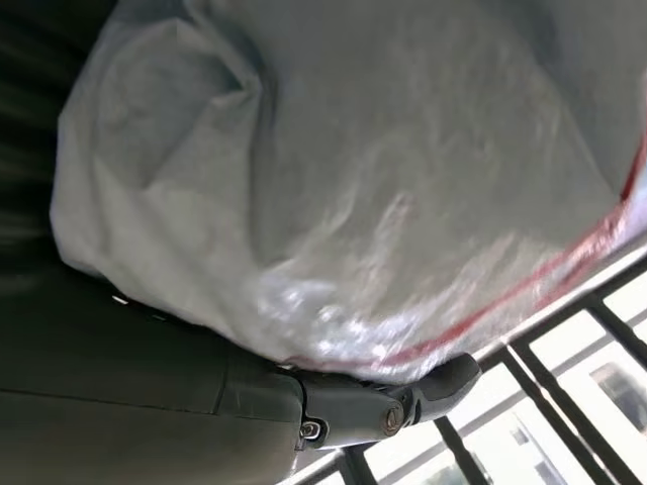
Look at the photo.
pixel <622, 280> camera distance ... 9 feet
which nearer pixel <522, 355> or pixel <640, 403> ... Pixel <640, 403>
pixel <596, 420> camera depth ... 7 feet
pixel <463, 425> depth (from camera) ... 8 feet
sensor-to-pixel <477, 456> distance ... 8 feet
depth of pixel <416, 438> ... 8 feet
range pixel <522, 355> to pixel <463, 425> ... 2 feet
